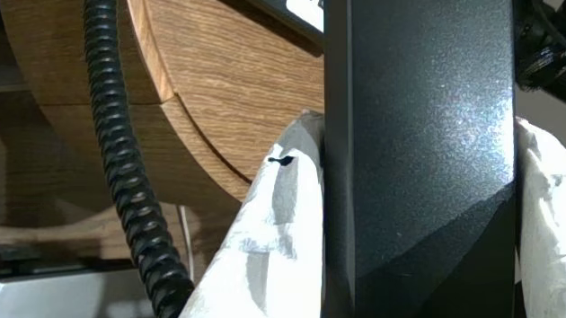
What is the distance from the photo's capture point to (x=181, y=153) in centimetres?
39.5

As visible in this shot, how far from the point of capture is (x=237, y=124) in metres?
0.428

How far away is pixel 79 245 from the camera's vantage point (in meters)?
1.005

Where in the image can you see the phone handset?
(419,103)

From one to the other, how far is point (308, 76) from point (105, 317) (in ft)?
1.436

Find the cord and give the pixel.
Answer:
(113,84)

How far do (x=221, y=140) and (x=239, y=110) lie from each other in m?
0.029

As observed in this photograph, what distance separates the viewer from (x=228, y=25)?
41.8 centimetres

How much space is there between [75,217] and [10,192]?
11.2cm

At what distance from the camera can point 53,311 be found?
0.693m

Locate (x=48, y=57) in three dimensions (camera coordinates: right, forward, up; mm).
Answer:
(-161, 431, 70)

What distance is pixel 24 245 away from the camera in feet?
3.083

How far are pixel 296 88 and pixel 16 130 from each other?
606 mm

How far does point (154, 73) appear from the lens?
14.38 inches

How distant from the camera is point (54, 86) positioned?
44.6 cm

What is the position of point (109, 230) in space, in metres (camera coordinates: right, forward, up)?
(-0.292, 1.040, -0.123)
